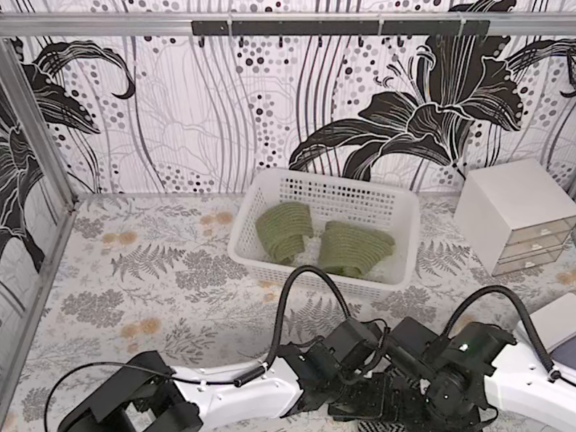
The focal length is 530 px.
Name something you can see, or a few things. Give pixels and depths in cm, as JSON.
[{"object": "white plastic laundry basket", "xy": [365, 233], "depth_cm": 105.3}, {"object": "white mini drawer cabinet", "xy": [515, 216], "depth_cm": 99.9}]
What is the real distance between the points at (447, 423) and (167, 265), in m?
0.658
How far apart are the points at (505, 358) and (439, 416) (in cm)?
15.5
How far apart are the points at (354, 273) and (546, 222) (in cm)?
37.5
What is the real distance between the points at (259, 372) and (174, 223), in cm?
67.3
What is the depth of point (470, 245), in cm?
113.9
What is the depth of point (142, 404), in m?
0.520
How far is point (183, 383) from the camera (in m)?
0.502
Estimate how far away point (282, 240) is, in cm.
106.0
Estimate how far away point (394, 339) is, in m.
0.672
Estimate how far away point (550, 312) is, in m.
0.982
